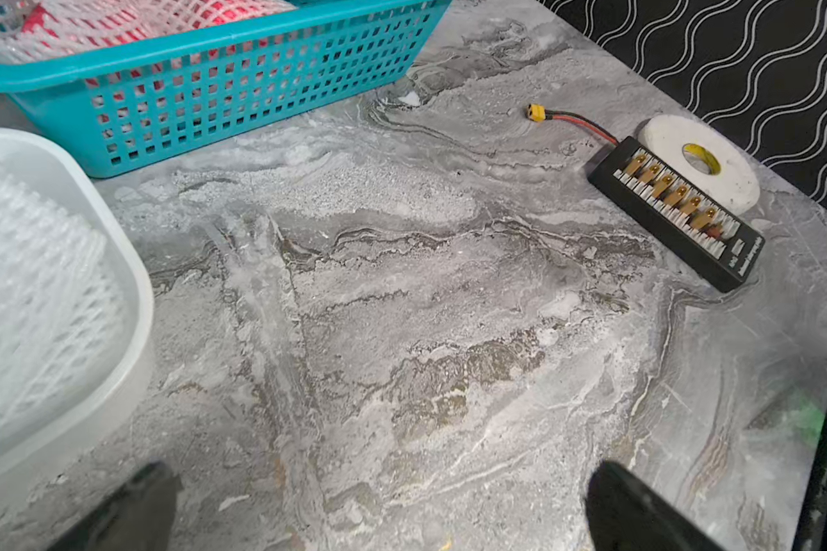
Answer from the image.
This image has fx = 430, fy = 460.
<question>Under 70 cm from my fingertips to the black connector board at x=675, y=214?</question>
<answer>Yep</answer>
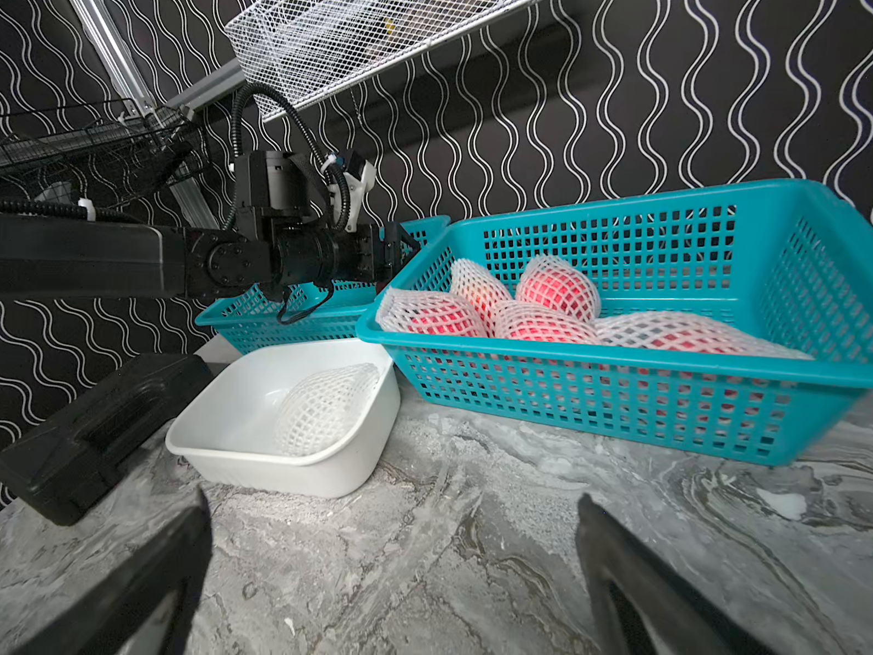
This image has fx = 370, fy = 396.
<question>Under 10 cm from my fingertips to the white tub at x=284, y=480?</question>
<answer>Nope</answer>
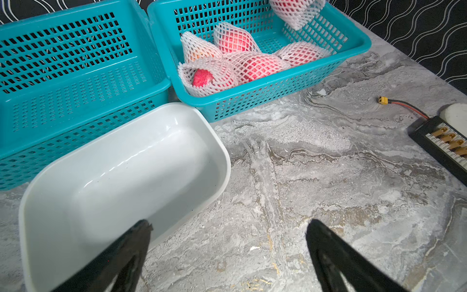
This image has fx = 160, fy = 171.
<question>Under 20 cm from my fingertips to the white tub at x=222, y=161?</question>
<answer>Yep</answer>
